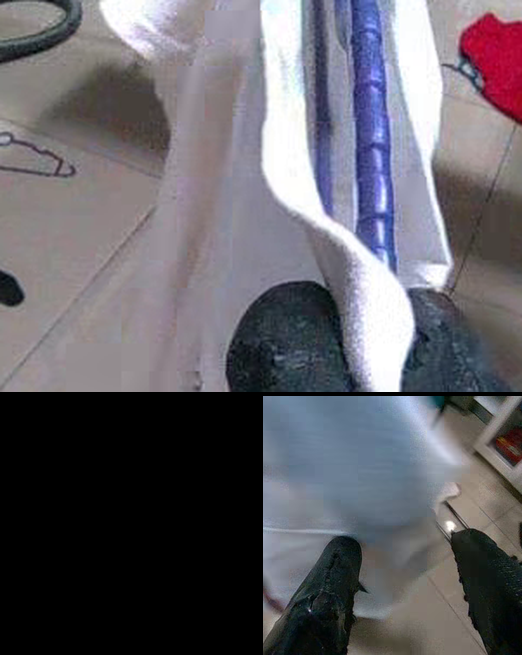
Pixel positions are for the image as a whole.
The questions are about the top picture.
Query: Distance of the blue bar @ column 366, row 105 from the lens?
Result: Approximately 0.120 metres.
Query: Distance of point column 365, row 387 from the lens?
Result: Approximately 0.068 metres.
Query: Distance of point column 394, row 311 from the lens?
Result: Approximately 0.072 metres.
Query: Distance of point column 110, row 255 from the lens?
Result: Approximately 1.221 metres.
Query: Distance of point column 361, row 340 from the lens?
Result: Approximately 0.070 metres.
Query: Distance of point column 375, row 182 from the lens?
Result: Approximately 0.103 metres.
